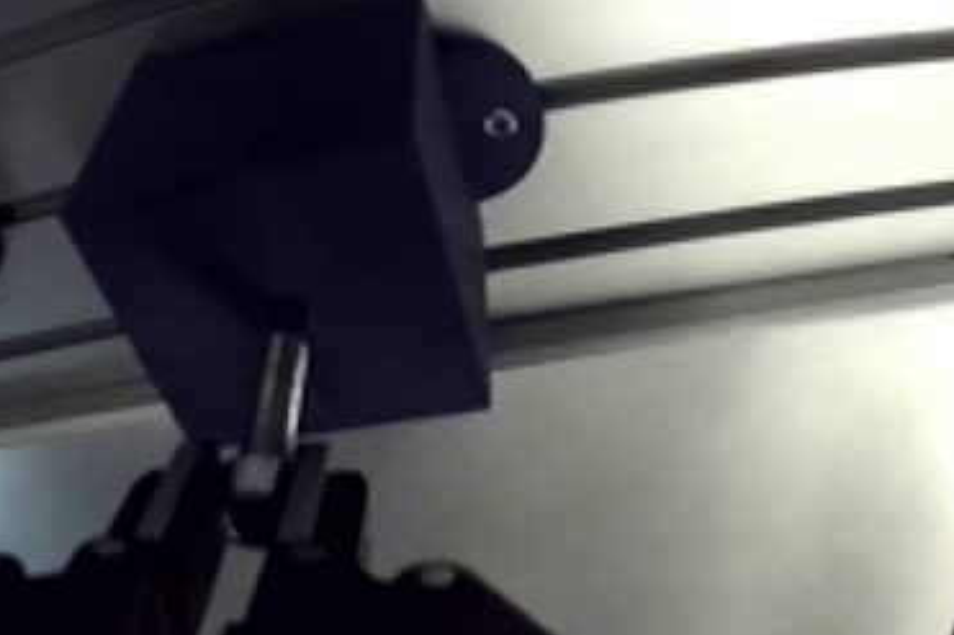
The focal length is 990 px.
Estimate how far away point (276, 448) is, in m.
0.178
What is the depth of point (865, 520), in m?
0.351
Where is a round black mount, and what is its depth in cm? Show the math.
Location: (484, 109)
Opposite edges: (476, 33), (514, 183)
Size in pixels = sqrt((514 - 476)^2 + (183 - 33)^2) = 155 px
Actual size ≈ 3.9 cm
Depth = focal length * actual size / size in pixels = 990 * 3.9 / 155 = 24.9 cm
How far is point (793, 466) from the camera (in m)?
0.329
